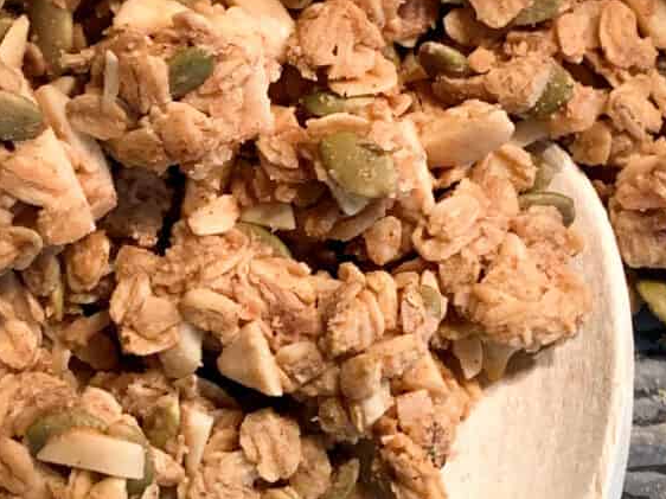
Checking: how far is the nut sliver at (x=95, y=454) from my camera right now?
382 mm

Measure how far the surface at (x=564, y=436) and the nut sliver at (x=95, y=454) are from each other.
94 mm

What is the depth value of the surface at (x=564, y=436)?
425 mm

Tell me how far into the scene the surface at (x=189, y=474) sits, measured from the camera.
408 mm

